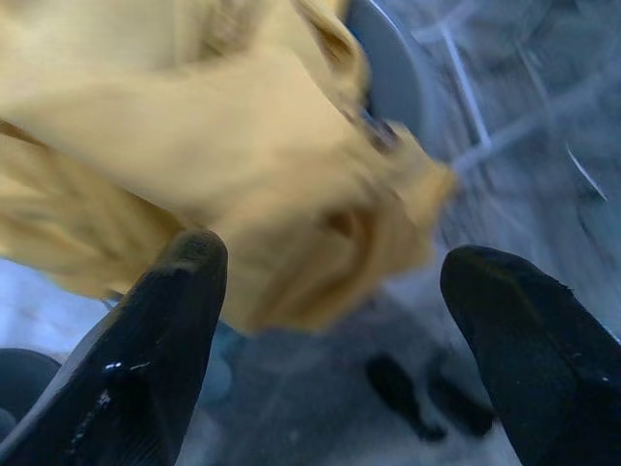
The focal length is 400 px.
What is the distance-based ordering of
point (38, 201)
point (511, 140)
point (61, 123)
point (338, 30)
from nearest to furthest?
1. point (61, 123)
2. point (38, 201)
3. point (338, 30)
4. point (511, 140)

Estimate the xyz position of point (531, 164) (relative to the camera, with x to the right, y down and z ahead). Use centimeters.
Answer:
(59.2, -18.5, 107.2)

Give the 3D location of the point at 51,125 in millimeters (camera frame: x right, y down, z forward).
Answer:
(-82, -34, 124)

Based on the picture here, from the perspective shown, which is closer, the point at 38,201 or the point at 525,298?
the point at 525,298

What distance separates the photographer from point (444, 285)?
0.11m

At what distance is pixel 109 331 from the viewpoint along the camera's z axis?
0.207ft

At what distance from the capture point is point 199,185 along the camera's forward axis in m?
0.14

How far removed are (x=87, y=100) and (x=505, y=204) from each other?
104.3 centimetres

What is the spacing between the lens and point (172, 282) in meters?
0.07

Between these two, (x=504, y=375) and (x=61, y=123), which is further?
(x=61, y=123)

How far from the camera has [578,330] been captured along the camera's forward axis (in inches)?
2.54

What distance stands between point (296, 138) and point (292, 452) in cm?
71.4

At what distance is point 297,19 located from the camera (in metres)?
0.17

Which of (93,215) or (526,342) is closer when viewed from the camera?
(526,342)

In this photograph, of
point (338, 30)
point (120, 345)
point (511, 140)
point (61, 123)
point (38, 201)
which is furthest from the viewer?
point (511, 140)

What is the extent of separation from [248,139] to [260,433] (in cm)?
70.2

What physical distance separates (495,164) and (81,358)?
1133mm

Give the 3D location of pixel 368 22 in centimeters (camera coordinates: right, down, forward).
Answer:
(4.5, -17.2, 32.4)

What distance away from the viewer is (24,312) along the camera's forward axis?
0.74 m

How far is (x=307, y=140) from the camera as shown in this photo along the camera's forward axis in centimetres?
14.9

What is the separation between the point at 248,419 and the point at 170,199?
0.69 m

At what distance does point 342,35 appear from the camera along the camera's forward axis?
0.657 ft

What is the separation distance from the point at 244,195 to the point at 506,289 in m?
0.09
